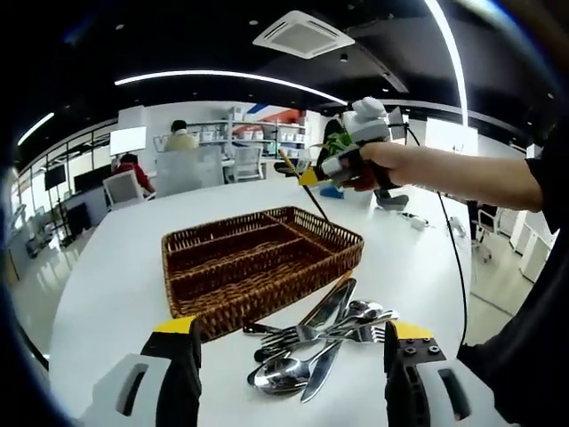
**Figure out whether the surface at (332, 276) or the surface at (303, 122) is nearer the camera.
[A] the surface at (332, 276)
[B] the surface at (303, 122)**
A

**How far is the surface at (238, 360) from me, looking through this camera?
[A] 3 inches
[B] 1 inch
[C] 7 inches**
C

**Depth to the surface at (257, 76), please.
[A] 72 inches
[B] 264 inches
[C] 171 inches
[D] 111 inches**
D

